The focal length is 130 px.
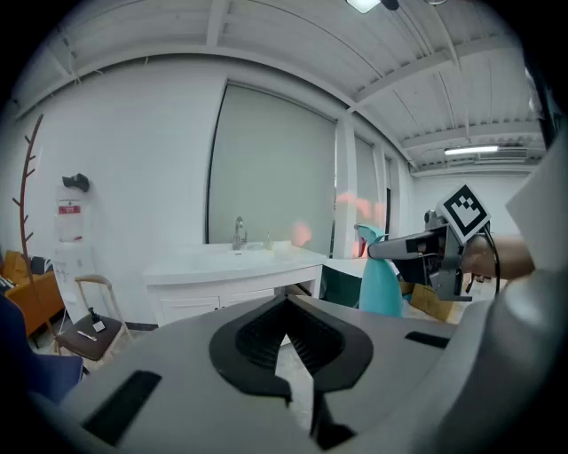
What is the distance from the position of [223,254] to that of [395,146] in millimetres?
3697

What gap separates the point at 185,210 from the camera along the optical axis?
839 mm

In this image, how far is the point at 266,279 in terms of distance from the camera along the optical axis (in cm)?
65.4

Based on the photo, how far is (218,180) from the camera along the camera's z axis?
1.071 meters

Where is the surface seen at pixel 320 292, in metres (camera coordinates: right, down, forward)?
(0.340, 0.615, 1.161)

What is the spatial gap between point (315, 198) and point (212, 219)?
1.127m

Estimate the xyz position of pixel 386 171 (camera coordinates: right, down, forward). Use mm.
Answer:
(2186, -1189, 2350)

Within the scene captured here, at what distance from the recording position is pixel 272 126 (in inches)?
49.19

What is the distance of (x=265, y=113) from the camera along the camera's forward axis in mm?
1204

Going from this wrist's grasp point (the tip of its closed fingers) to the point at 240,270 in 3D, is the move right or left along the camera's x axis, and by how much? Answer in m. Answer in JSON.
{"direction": "left", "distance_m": 0.208}

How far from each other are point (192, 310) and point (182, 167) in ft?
3.119

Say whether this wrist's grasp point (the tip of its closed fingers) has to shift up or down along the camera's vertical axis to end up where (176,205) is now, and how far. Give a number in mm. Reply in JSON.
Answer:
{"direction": "up", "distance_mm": 209}

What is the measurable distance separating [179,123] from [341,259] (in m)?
2.191

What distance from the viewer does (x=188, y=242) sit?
33.96 inches

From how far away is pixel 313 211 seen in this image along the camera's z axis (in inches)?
60.75

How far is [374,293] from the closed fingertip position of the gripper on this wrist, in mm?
174

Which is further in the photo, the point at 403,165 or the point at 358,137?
the point at 403,165

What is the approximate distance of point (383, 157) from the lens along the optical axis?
196.3 centimetres

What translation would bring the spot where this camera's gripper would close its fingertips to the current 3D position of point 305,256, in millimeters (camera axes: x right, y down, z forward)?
(136, 151, 782)

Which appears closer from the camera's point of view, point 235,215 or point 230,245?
point 230,245

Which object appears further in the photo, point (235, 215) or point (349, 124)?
point (349, 124)

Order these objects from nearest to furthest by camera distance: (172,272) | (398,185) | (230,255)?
(172,272)
(230,255)
(398,185)

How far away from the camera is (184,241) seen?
0.847m

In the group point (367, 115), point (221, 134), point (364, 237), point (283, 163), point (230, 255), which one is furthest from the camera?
point (367, 115)

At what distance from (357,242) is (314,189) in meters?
0.936

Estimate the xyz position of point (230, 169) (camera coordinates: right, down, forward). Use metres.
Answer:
(-0.490, -0.517, 1.109)

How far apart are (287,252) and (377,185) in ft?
7.145
